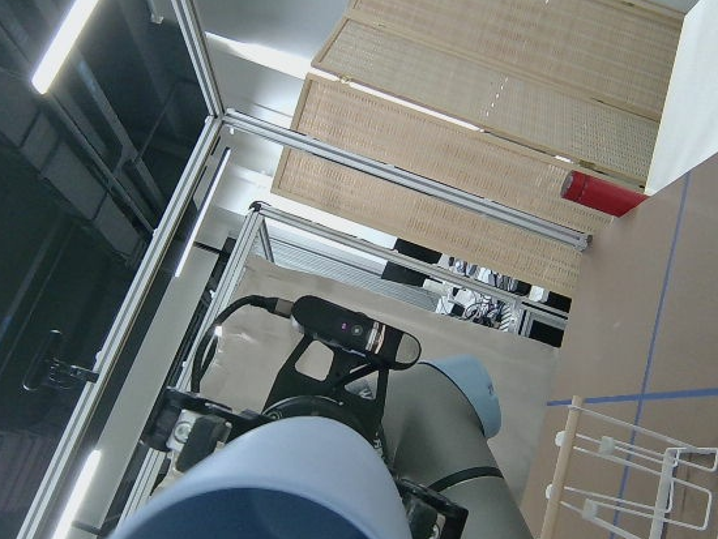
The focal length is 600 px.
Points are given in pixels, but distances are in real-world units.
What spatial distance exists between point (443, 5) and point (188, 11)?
1315mm

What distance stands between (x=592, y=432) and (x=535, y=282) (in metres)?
0.84

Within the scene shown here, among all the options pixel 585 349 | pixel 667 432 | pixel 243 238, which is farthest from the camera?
pixel 243 238

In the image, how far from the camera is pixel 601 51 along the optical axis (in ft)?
6.89

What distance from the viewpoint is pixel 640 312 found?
103.3cm

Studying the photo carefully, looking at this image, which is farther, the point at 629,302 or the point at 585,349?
the point at 585,349

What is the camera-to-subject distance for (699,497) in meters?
0.71

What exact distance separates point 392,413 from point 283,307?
143mm

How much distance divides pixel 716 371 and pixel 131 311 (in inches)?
42.39

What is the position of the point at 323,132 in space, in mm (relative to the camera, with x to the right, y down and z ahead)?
(-113, -432, 1898)

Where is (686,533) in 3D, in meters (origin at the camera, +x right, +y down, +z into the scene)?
(0.393, 0.317, 0.719)

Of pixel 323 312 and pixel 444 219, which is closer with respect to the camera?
pixel 323 312

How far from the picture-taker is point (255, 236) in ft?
6.50

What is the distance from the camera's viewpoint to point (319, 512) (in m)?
0.22

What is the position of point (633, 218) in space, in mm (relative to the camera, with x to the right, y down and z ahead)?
(550, -102, 1202)

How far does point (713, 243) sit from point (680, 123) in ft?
1.98

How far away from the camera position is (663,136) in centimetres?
142.7

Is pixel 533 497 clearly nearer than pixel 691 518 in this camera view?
No

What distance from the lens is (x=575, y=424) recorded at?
0.72 meters

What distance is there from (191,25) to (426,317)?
1.09 m

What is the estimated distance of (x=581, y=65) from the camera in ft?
6.81

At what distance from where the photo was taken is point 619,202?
4.070 feet

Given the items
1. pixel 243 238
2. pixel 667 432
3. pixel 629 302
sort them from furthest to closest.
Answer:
pixel 243 238, pixel 629 302, pixel 667 432
